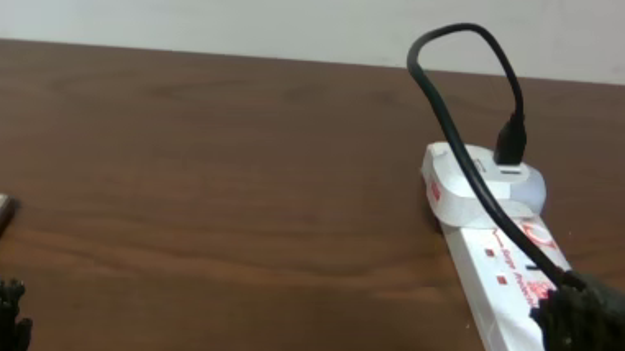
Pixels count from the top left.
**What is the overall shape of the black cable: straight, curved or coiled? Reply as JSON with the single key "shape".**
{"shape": "curved"}

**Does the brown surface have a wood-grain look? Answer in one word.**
Yes

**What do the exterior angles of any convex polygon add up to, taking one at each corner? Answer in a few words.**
360 degrees

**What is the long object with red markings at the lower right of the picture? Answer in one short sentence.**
It is a long white box with red printing on it.

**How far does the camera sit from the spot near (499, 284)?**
The range from the camera to the spot near (499, 284) is 0.317 meters.

